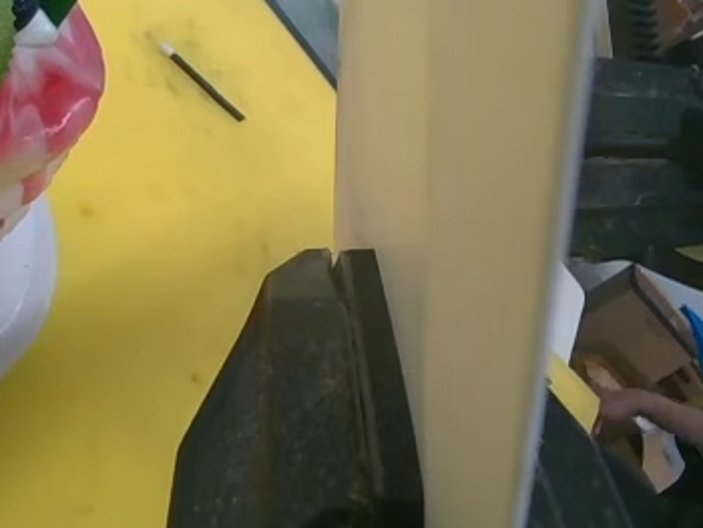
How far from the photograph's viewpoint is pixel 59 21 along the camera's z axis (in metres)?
0.15

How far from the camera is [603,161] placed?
12.6 centimetres

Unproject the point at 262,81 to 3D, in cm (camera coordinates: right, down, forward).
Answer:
(-4.5, -9.2, 39.4)

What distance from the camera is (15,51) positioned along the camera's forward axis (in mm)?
141

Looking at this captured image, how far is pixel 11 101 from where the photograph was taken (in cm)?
13.8

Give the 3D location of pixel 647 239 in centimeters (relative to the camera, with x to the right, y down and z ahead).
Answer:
(4.8, -0.4, 13.3)

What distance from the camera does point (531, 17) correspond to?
4.8cm

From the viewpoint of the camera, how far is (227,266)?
280mm

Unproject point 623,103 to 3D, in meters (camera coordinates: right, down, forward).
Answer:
(0.043, -0.025, 0.127)

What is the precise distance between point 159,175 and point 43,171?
120mm

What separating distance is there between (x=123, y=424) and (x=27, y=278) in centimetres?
4.5

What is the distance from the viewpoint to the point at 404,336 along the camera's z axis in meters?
0.07

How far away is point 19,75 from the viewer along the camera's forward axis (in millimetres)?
141

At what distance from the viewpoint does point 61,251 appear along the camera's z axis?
0.22 metres

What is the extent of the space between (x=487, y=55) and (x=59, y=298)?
183 mm

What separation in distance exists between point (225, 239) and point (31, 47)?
14.6cm
